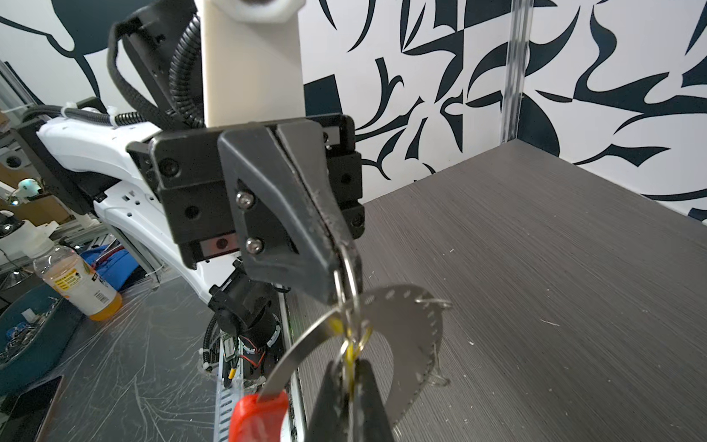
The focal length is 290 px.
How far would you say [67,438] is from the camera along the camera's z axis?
0.450 meters

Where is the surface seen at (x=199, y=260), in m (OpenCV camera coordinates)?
(-0.081, 0.019, 0.150)

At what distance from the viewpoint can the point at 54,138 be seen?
306 mm

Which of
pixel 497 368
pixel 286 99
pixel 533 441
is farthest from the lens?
pixel 497 368

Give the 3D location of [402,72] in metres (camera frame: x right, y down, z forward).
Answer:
(0.117, -0.334, 0.677)

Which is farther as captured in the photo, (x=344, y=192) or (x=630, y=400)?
(x=630, y=400)

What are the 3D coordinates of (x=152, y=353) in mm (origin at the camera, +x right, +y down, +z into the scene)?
(-376, 231, 536)

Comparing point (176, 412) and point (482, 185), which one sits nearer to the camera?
point (176, 412)

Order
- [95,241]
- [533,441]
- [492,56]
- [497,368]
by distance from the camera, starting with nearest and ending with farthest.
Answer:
1. [533,441]
2. [497,368]
3. [492,56]
4. [95,241]

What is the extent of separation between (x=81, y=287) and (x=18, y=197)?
22.84 inches

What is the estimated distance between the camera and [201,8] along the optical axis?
0.104 metres

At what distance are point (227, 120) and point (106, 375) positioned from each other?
0.627 meters

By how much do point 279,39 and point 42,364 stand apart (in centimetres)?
76.7

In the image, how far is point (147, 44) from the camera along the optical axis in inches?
6.72

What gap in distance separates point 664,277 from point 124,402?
869 millimetres

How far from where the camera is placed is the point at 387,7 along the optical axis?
23.34 inches

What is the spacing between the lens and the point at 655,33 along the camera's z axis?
0.491 meters

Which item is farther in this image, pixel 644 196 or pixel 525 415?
pixel 644 196

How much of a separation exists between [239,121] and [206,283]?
32.6 centimetres

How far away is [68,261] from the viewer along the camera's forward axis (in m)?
0.561

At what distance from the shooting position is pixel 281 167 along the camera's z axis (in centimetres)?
10.5

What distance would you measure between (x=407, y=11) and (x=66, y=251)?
850mm

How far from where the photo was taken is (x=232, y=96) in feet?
0.431
